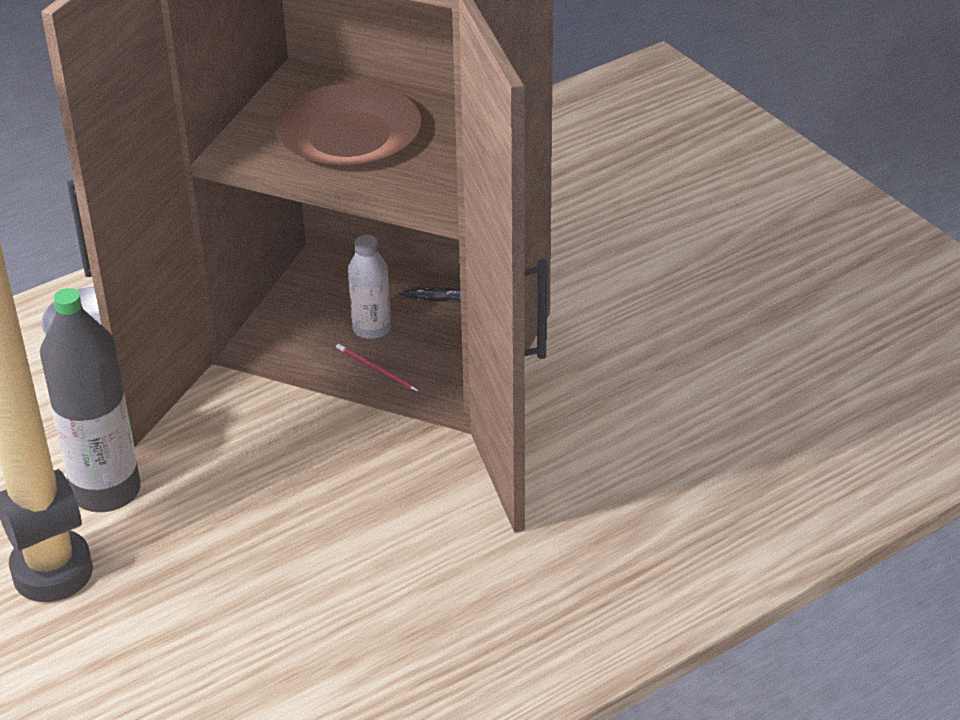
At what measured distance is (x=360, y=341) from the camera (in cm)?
257.5

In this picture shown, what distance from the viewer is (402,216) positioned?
2266mm

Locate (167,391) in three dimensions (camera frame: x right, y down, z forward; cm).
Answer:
(-40.9, 4.1, 247.7)

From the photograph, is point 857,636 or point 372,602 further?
point 857,636

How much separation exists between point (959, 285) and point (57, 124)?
243.7 centimetres

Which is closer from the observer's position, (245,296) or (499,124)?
(499,124)

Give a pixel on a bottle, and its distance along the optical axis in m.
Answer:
[369,290], 2.524 m

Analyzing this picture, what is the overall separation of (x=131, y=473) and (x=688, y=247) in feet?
2.92

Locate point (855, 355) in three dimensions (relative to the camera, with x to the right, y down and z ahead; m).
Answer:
(0.508, -0.006, 2.561)

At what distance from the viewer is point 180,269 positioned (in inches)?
95.17

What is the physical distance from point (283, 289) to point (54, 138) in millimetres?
1880

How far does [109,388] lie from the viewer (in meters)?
2.25

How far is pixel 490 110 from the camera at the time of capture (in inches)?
78.73

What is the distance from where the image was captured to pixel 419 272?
2687mm

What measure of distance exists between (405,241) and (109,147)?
0.57 m

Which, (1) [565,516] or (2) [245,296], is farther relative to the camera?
(2) [245,296]

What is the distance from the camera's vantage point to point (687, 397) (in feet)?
8.21

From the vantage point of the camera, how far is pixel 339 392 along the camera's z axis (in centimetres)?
250.5
